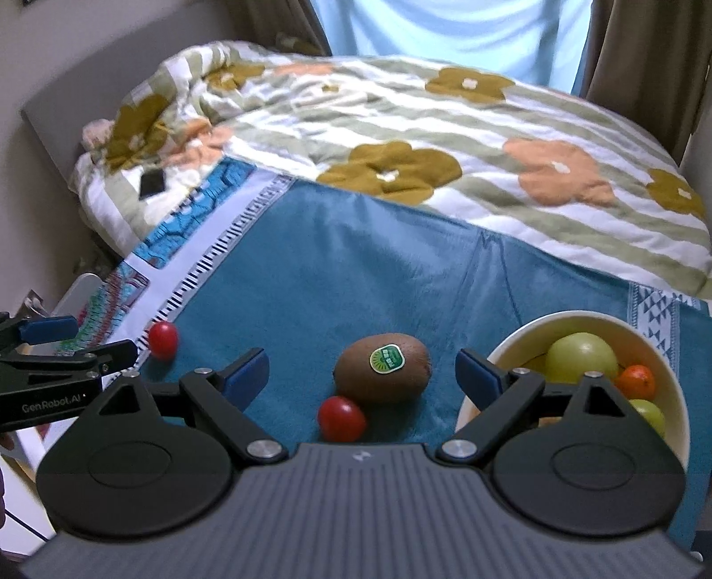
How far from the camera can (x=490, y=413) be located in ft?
0.23

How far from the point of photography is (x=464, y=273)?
283mm

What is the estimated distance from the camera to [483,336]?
9.72 inches

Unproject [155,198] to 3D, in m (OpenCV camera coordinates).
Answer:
(-0.519, -0.196, 0.708)

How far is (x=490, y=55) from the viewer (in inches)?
44.48

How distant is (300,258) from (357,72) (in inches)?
38.83

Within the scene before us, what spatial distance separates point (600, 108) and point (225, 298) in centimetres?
125.3

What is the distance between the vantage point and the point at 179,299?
294 mm

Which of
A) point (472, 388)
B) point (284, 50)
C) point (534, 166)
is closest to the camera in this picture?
point (472, 388)

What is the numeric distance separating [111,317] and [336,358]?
10.11 inches

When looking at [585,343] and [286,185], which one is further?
[286,185]

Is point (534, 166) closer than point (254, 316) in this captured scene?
No

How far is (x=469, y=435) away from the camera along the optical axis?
0.205 feet

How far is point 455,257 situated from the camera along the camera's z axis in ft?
0.96

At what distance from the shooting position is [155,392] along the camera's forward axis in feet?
0.25

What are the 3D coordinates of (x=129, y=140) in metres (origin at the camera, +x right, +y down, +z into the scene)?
(-0.736, -0.430, 0.801)

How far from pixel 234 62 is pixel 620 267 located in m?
1.49

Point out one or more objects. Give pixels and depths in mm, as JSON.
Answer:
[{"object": "kiwi", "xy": [383, 368], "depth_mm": 203}, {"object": "smaller tomato", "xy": [341, 419], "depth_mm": 197}, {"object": "cream bowl", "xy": [592, 319], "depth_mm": 205}]
